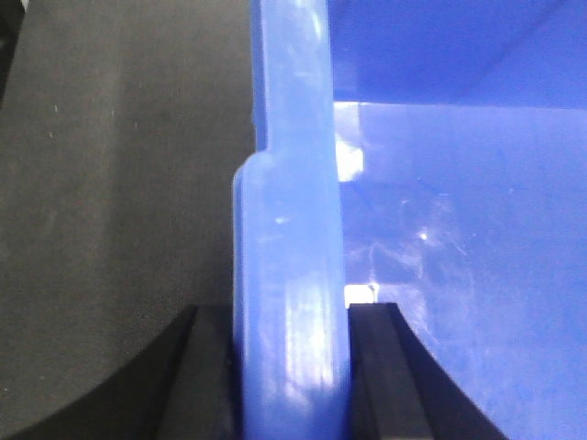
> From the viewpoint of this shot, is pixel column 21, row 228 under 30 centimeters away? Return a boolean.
false
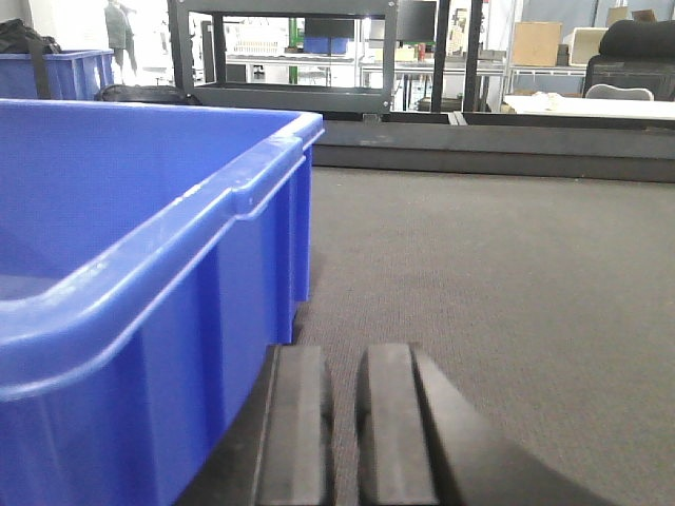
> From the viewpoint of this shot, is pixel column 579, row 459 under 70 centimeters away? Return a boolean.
true
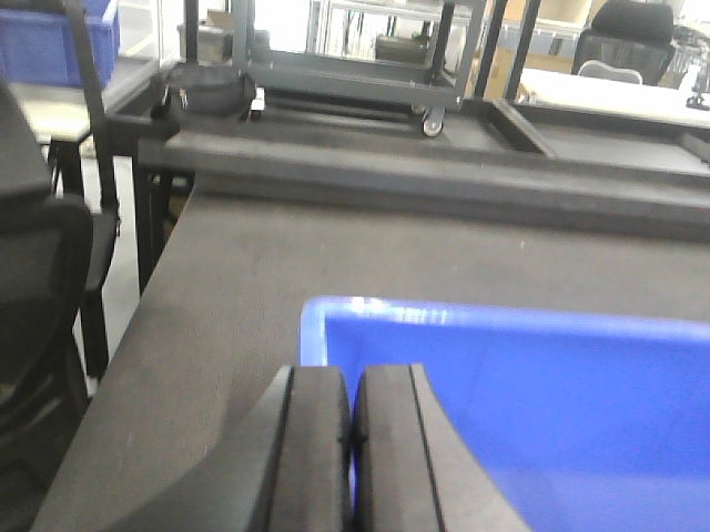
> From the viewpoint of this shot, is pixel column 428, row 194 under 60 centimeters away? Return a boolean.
false
